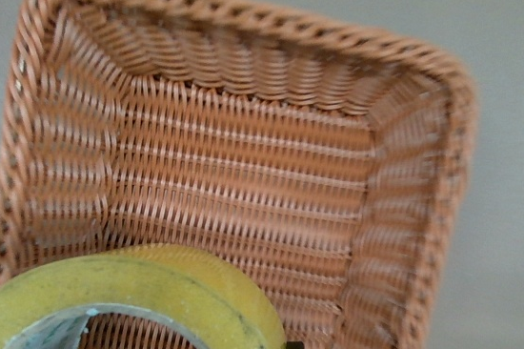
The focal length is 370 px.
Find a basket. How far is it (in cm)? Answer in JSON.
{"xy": [291, 143], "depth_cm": 24.1}
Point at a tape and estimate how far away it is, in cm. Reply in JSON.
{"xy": [180, 288], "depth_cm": 10.8}
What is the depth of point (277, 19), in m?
0.181
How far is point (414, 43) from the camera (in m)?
0.187
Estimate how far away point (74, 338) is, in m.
0.145
